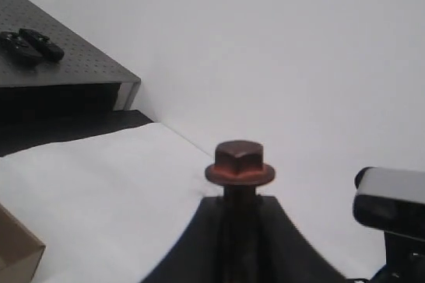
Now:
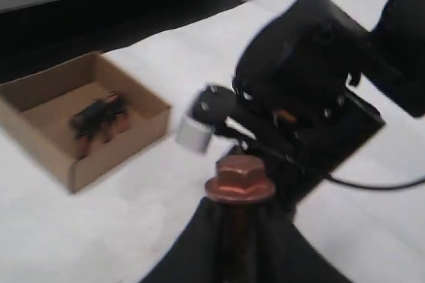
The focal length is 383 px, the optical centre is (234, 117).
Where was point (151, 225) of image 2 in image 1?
out of view
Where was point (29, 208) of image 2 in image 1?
out of view
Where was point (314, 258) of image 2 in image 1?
on the gripper
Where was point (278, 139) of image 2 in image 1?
out of view
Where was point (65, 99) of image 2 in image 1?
out of view
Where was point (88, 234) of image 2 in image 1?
out of view
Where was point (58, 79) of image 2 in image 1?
out of view
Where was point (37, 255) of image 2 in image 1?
out of view
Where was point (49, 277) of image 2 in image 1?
out of view
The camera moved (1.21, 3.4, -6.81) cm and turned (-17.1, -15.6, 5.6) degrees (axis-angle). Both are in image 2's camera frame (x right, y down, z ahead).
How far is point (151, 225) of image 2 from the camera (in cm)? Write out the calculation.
Match in image 1: out of view, so can't triangulate
Estimated depth ≈ 42.0 cm
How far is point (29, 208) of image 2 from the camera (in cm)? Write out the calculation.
Match in image 1: out of view, so can't triangulate
Estimated depth ≈ 40.8 cm
